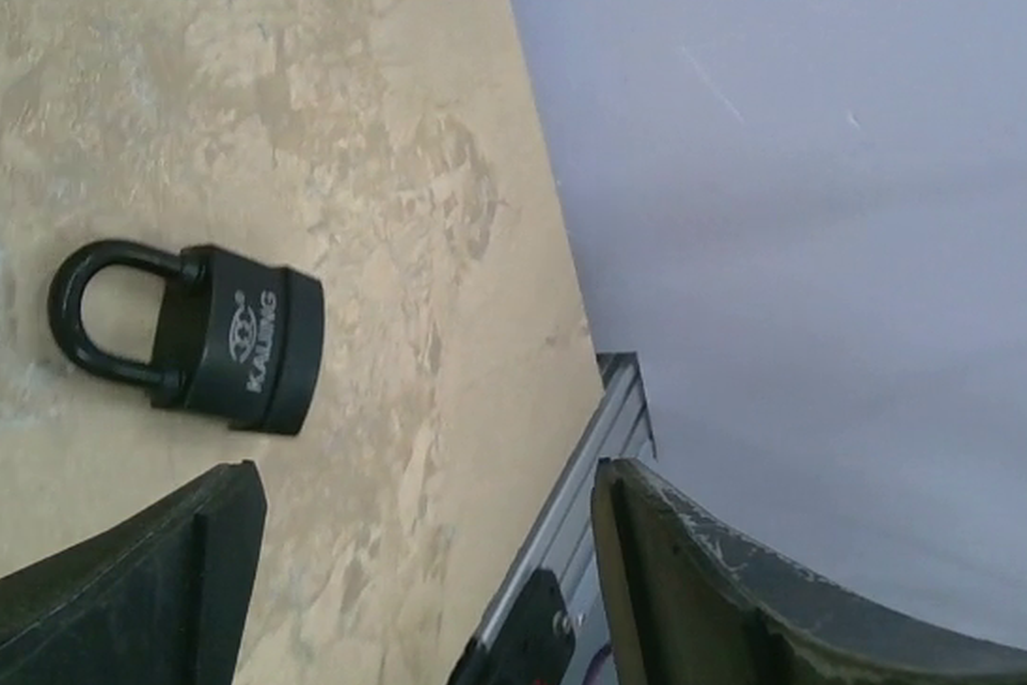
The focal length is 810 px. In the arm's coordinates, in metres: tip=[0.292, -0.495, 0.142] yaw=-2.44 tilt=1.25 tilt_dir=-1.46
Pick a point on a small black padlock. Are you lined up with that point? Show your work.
Small black padlock: pixel (236, 352)
Where the gripper would land, going straight down: (19, 452)
Offset right in the image ~ 0.051 m
Offset up in the image ~ 0.029 m
Image right, in the arm's axes = (cos(yaw), sin(yaw)) = (cos(-2.44), sin(-2.44)) = (-0.764, -0.645)
Image up, in the arm's axes = (-sin(yaw), cos(yaw)) = (0.645, -0.764)
Move = offset right * image right + offset up * image up = 0.051 * (-0.764, -0.645) + 0.029 * (0.645, -0.764) = (-0.020, -0.055) m
Goal = tip + move = (0.292, -0.495) + (-0.020, -0.055) = (0.272, -0.550) m
Distance to move = sqrt((-0.020)**2 + (-0.055)**2) = 0.059 m
Lined up (within 0.02 m)? 0.059 >= 0.02, so no
